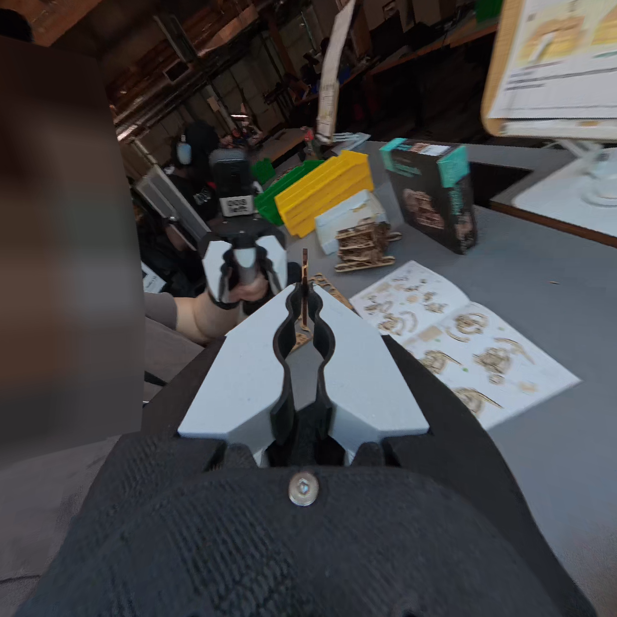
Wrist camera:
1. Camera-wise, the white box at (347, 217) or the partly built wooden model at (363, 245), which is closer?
partly built wooden model
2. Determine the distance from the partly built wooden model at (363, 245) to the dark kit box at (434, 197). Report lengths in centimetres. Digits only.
15.0
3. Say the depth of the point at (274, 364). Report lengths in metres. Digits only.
0.084
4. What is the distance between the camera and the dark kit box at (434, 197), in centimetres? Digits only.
40.6
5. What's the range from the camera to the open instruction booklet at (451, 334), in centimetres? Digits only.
34.8
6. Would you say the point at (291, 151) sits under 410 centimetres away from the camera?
Yep.
